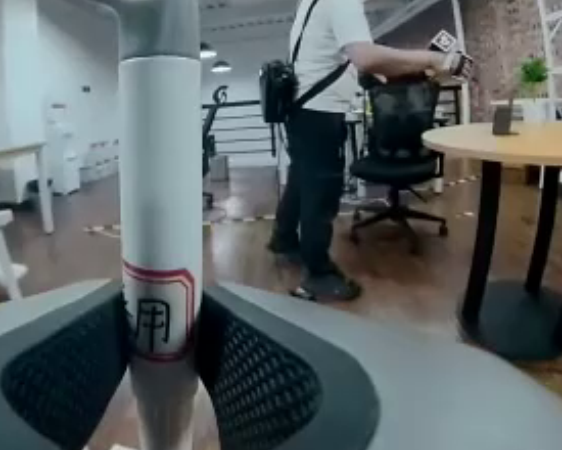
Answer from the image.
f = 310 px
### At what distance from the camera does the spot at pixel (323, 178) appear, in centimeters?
about 146.0 cm

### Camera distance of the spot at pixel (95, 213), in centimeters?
about 279.2 cm

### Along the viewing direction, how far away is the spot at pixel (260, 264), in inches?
about 80.0 in

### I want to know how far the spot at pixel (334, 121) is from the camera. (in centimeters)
about 135.1 cm

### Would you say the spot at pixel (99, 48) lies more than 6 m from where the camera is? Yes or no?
no

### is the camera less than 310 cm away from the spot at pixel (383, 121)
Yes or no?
yes

